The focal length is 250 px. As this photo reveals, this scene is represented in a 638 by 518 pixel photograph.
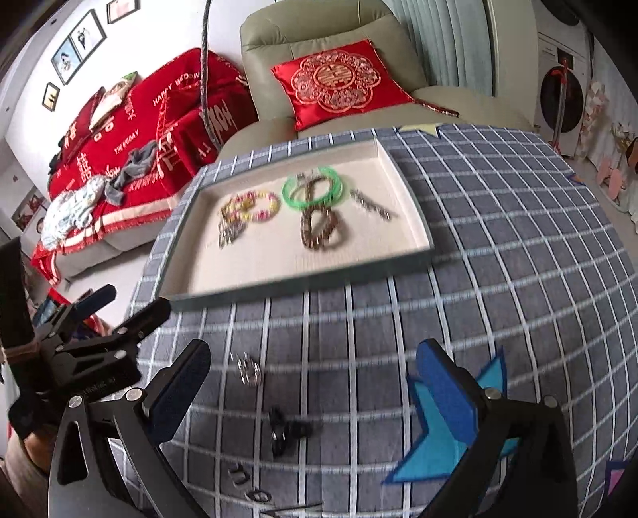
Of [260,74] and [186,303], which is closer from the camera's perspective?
[186,303]

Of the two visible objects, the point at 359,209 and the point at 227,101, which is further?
the point at 227,101

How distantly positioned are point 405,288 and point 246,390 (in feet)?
0.543

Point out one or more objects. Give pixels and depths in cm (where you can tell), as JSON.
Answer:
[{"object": "green bangle", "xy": [314, 191]}, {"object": "washing machine", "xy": [550, 99]}, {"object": "pink-yellow bead bracelet", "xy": [259, 205]}, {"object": "brown bead bracelet", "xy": [319, 231]}, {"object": "silver clip", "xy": [370, 207], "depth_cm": 26.4}, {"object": "cream-lined tray", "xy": [223, 274], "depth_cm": 27.1}]

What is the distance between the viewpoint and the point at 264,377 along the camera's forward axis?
194mm

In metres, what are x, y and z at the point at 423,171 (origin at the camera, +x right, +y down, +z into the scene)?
(0.148, -0.133, 0.284)

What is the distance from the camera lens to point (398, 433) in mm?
142

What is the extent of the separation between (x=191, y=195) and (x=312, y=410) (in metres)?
0.427

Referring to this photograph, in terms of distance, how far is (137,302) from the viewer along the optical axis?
0.298 m

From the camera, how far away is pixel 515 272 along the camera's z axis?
176 millimetres

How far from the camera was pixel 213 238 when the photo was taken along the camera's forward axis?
0.314 m

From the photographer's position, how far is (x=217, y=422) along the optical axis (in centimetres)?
17.8

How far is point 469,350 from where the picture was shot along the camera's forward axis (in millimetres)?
158

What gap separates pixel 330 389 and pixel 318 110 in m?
0.787

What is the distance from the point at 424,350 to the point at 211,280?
244 mm

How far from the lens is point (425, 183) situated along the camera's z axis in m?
0.271

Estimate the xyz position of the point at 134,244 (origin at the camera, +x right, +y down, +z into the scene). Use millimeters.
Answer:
(-1063, -163, 1186)

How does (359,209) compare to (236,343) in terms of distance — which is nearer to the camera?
(236,343)
